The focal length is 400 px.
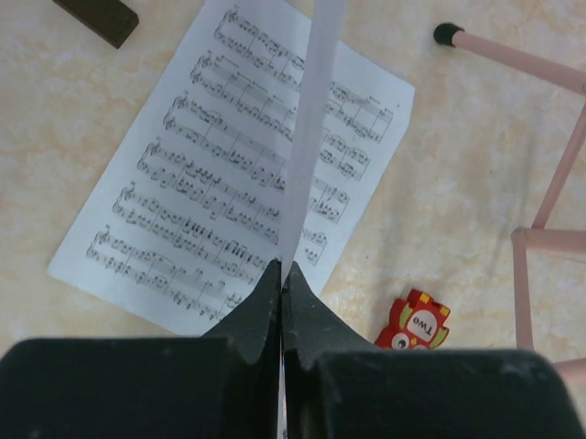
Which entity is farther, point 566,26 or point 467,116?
point 566,26

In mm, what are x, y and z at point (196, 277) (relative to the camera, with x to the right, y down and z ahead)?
(-82, 49, 332)

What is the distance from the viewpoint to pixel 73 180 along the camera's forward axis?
0.308 meters

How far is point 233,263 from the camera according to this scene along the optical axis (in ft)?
1.115

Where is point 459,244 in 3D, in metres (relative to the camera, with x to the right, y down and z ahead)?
(0.165, 0.025, 0.396)

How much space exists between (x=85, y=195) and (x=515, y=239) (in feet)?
1.214

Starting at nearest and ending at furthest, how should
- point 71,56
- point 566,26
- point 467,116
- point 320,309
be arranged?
point 320,309 → point 71,56 → point 467,116 → point 566,26

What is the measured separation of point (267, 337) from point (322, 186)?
0.934 feet

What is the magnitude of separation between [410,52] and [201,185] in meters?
0.236

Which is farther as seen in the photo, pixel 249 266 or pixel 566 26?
pixel 566 26

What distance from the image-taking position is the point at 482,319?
1.325 ft

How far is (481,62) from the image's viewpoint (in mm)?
400

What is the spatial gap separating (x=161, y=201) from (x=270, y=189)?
0.093 meters

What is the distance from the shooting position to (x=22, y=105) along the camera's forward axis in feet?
0.977

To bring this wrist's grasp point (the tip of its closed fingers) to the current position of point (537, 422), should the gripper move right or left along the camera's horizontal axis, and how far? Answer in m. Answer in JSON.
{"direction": "right", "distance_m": 0.023}

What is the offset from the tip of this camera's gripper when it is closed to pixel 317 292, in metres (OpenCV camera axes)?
(0.025, 0.046, 0.208)

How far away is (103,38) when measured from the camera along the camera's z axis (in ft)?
1.017

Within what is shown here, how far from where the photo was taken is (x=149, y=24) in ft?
1.052

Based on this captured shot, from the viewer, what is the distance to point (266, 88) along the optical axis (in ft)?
1.134

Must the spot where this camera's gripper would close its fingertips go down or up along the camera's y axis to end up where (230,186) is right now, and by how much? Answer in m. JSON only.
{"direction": "up", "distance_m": 0.048}

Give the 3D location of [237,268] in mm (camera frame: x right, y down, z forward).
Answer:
(-48, 42, 341)

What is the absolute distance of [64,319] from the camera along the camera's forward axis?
307mm

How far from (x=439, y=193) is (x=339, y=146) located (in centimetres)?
11.3

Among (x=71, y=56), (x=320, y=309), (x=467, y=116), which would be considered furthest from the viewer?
(x=467, y=116)

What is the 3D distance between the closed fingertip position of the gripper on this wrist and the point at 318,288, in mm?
215

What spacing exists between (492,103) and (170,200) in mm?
330

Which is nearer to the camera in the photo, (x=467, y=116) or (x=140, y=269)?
(x=140, y=269)
